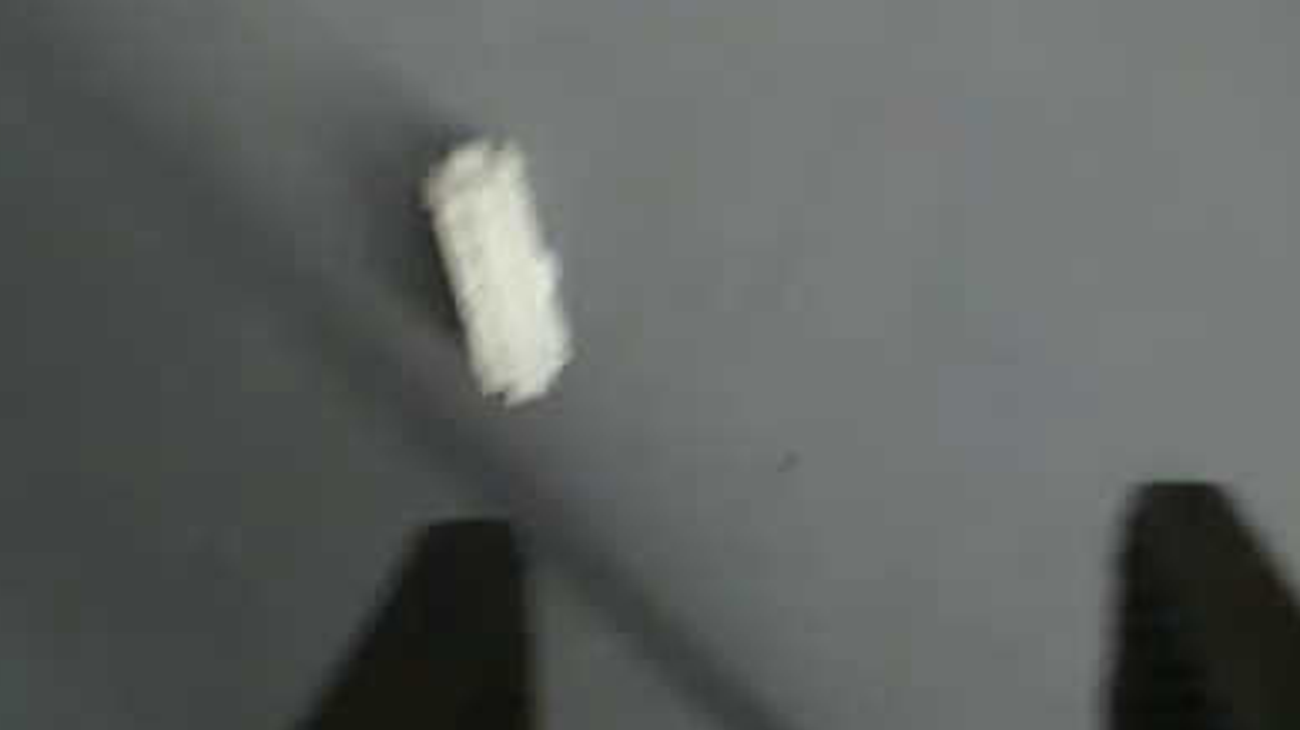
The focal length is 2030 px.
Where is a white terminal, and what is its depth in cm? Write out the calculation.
Pixel: (504, 272)
Edges: (466, 142), (537, 397)
Span in pixels = sqrt((537 - 466)^2 + (397 - 142)^2) = 265 px
Real span: about 3.2 cm
Distance = focal length * real span / span in pixels = 2030 * 3.2 / 265 = 24.5 cm
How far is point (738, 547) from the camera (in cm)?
15.3
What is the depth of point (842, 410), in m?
0.272
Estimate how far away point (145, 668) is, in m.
0.261
